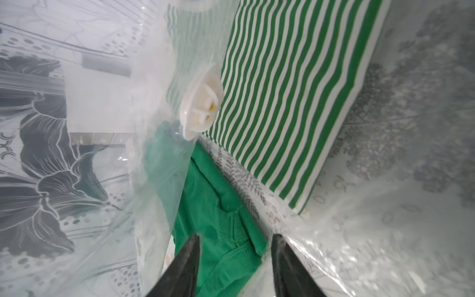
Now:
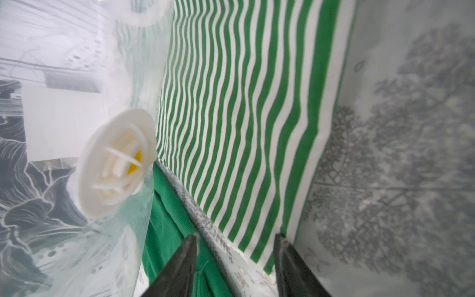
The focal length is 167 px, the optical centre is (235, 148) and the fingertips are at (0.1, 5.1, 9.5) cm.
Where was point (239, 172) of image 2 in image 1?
[278, 130]
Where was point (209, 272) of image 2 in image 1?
[243, 213]
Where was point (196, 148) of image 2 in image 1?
[238, 114]
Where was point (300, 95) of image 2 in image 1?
[343, 60]
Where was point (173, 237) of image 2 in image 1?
[206, 194]
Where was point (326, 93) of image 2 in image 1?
[364, 56]
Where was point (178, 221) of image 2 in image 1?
[211, 179]
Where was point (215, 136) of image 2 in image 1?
[258, 102]
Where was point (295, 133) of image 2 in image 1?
[334, 89]
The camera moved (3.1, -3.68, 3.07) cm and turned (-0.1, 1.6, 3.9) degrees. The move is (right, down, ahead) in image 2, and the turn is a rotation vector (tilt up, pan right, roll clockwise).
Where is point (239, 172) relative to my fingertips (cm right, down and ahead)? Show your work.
Same point in image 1: (278, 130)
Lens distortion: small
Without the rotation = (278, 130) rotated by (0.1, -1.6, -3.9) degrees = (272, 127)
Shift in y = 127 - 172 = -45 px
Pixels from centre = 127 - 148 = -21 px
Depth = (focal length * move down - pixels from centre * move ahead) / shift = (167 * (-3.68) - (-21) * 3.07) / (-45) = (-614.56 - (-64.47)) / (-45) = -550.09 / (-45) = 12.2 cm
Right of the camera = (x - centre x) * depth / focal length = (239 - 235) * 12.2 / 167 = 0.3 cm
Down from the camera = (y - centre y) * depth / focal length = (172 - 148) * 12.2 / 167 = 1.8 cm
Offset = (right, down, depth) - fingertips = (0.3, 1.8, 12.2) - (0.1, 5.1, 9.5) = (0.2, -3.3, 2.7) cm
Would the fingertips close on that exact spot? no
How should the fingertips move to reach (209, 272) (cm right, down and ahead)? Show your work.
Same point in image 1: (243, 213)
Lens distortion: small
Without the rotation = (243, 213) rotated by (0.1, -1.6, -3.9) degrees = (243, 212)
Shift in y = 212 - 272 = -60 px
Pixels from centre = 212 - 148 = 64 px
Depth = (focal length * move down - pixels from centre * move ahead) / shift = (167 * (-3.68) - 64 * 3.07) / (-60) = (-614.56 - 196.48) / (-60) = -811.04 / (-60) = 13.5 cm
Right of the camera: about -2.1 cm
Down from the camera: about 9.4 cm
Offset = (right, down, depth) - fingertips = (-2.1, 9.4, 13.5) - (0.1, 5.1, 9.5) = (-2.2, 4.3, 4.0) cm
Would the fingertips close on that exact spot? no
